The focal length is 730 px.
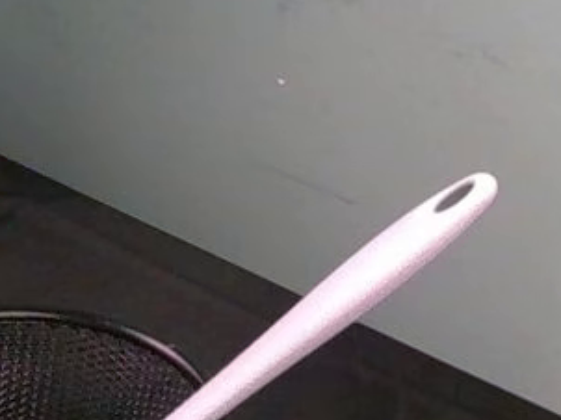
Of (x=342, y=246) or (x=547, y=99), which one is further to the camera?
(x=342, y=246)

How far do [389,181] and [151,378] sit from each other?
55.6cm

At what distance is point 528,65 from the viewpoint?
656 mm

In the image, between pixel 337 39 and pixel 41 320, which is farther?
pixel 337 39

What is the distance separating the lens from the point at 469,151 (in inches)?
27.64

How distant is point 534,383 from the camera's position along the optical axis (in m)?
0.74

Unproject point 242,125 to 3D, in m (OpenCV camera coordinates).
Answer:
(-0.038, -0.088, 0.802)

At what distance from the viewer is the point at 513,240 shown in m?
0.71

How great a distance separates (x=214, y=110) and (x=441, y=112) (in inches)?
9.75

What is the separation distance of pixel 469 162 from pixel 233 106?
25.8 cm

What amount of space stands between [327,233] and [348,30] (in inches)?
8.31

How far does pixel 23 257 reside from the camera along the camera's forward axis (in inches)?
16.77

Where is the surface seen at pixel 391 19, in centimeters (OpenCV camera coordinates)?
(10.6, -17.9, 70.2)

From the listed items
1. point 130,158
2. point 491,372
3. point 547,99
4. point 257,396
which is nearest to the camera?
point 257,396

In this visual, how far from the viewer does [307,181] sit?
31.01 inches

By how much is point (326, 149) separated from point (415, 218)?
58.4cm

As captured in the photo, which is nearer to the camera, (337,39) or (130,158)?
(337,39)

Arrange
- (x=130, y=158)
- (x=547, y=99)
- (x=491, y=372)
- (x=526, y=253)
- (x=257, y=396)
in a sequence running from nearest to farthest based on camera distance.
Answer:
(x=257, y=396) → (x=547, y=99) → (x=526, y=253) → (x=491, y=372) → (x=130, y=158)

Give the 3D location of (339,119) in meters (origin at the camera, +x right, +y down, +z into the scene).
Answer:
(0.061, -0.090, 0.752)

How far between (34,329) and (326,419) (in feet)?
0.62

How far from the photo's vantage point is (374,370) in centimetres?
39.9

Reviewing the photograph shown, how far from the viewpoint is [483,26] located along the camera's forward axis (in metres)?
0.67

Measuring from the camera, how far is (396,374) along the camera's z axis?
40.1cm
